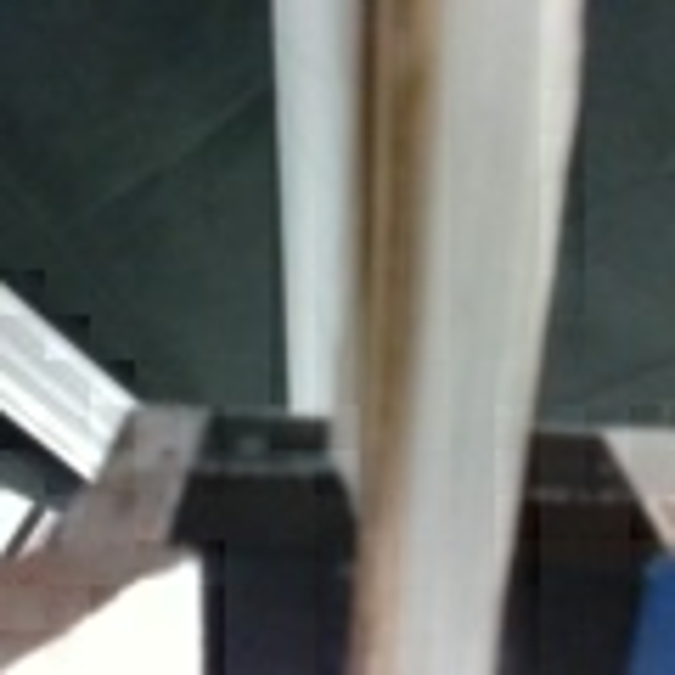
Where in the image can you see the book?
(435, 284)

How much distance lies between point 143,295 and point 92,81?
17.9 centimetres

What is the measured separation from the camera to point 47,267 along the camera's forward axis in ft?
2.330

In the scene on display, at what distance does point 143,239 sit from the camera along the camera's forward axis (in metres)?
0.671

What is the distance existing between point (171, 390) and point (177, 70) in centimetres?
30.2

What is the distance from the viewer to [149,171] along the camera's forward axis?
0.630 metres

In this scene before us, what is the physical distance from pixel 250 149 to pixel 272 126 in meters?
0.026

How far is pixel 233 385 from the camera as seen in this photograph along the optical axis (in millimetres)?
756

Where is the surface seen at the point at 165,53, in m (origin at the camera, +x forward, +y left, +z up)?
(0.568, 0.131, 0.205)

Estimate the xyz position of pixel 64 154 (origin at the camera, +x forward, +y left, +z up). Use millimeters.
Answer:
(637, 222, 155)

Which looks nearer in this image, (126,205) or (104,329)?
(126,205)

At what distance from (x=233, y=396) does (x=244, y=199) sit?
8.09 inches

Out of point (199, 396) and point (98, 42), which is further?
point (199, 396)

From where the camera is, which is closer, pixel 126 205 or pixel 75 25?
pixel 75 25

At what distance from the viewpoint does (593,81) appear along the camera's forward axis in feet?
1.658

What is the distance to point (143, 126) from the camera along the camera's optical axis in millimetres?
607

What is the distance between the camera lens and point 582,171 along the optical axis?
54.4cm

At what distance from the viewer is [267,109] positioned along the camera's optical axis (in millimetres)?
578
